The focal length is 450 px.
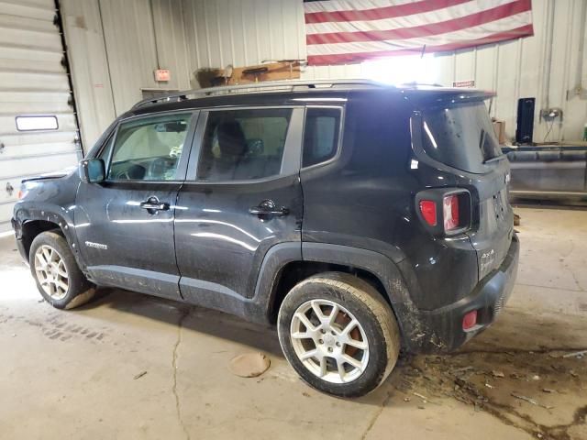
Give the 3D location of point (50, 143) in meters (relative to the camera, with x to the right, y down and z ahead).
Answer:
(-4.33, -1.37, 8.00)

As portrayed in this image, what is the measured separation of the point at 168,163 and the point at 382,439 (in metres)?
2.13

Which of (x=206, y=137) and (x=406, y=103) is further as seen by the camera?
(x=206, y=137)

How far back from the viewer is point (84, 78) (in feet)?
27.5

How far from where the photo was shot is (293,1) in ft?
30.2

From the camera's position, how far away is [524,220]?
20.1 feet

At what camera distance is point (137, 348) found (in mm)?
3154

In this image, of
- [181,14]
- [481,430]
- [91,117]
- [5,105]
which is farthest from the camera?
[181,14]

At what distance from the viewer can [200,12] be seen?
33.4 feet

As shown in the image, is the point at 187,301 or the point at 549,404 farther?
the point at 187,301

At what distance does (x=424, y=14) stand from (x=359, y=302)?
737cm

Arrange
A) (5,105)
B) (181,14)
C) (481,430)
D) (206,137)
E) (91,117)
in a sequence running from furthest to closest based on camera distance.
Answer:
(181,14)
(91,117)
(5,105)
(206,137)
(481,430)

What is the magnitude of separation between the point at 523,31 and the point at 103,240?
24.3 feet

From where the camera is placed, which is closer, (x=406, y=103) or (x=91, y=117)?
(x=406, y=103)

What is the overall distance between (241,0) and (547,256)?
26.7 feet

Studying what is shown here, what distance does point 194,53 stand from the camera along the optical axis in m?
10.5

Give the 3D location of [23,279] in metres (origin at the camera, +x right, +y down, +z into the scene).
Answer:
(-2.91, 0.64, 4.82)

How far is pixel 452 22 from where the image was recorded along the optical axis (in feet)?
25.7

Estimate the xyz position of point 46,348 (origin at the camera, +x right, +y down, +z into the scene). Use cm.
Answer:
(-178, 93, 323)

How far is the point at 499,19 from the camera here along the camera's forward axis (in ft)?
24.6

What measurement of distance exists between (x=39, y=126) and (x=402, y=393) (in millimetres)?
7724

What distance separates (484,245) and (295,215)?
0.96 m

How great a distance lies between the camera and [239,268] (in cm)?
267
